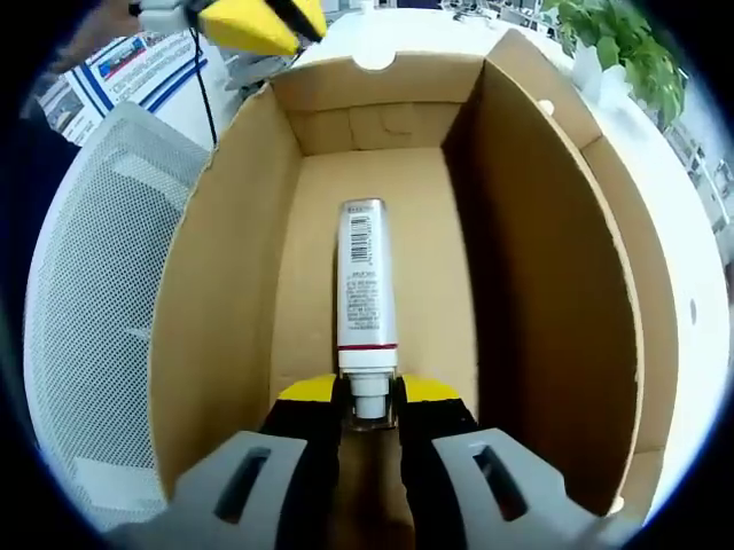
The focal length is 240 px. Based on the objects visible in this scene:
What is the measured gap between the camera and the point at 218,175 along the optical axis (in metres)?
0.091

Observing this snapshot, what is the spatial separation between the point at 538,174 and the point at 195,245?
0.155 metres

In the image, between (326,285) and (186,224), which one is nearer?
(186,224)

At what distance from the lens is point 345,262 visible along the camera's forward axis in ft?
0.395

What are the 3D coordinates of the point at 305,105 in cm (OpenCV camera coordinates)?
(-4.6, -12.1, 14.3)

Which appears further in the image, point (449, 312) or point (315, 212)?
point (315, 212)

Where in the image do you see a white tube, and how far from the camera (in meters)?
(365, 281), 0.116 meters

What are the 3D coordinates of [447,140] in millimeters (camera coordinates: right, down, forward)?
(67, -110, 174)

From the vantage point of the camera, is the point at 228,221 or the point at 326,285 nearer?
the point at 228,221

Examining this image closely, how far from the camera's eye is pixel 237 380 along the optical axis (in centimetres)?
9.8

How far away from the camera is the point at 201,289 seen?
3.25 inches

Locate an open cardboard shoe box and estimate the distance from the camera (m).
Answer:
(229, 298), 0.101 m

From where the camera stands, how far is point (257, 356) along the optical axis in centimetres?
11.9

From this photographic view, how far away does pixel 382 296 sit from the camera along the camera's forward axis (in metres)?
0.113

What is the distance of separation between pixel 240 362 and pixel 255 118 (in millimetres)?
139

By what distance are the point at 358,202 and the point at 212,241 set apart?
80mm

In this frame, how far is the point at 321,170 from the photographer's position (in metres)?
0.184

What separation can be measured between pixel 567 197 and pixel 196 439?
0.583 ft

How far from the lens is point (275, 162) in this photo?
14.3cm

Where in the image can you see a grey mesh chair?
[98,298]
